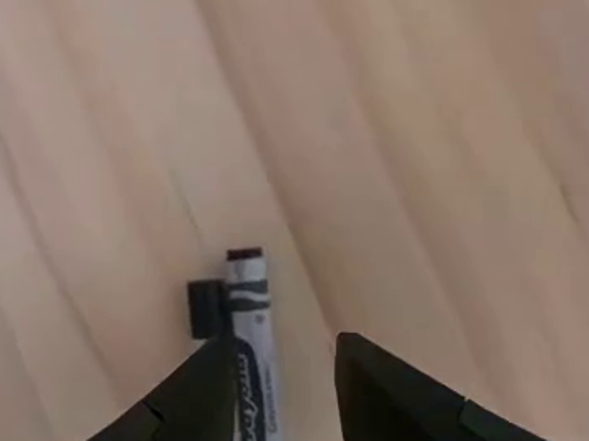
**Question:** wrist view, how much up or down to line the jaws with the grey crayon at [252, 371]?
**Answer:** 1.1cm down.

**Question:** By how much should the gripper move forward to bring its tips level with the grey crayon at [252, 371]?
**Answer:** 1.0cm.

**Question:** Tell me the sideways offset of the grey crayon at [252, 371] relative to the end effector.
**Answer:** 0.7cm to the left.

